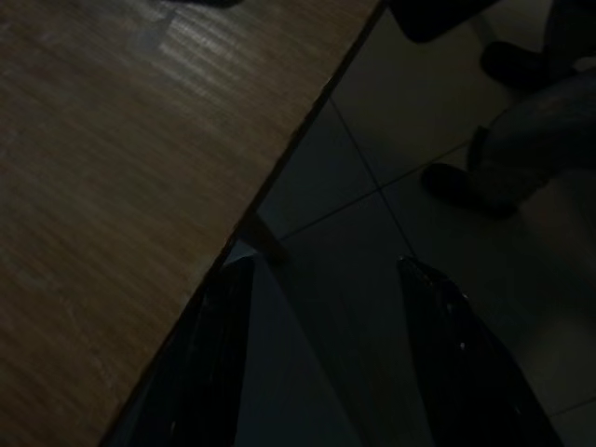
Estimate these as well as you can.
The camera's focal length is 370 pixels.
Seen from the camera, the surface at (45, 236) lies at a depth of 10.4 cm.
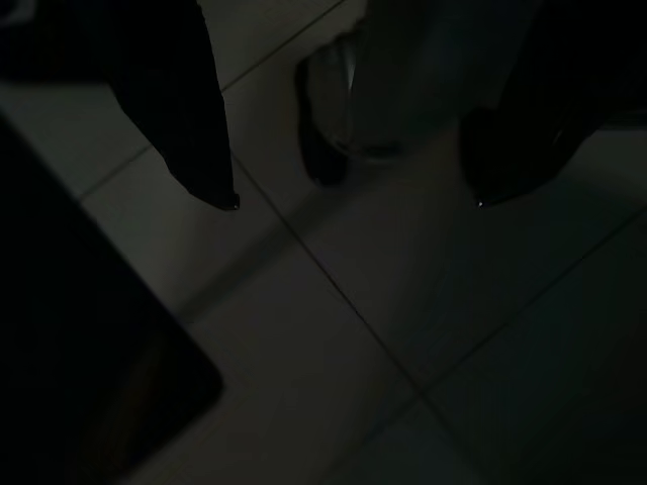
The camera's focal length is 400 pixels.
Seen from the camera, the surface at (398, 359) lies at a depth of 66.7 cm.
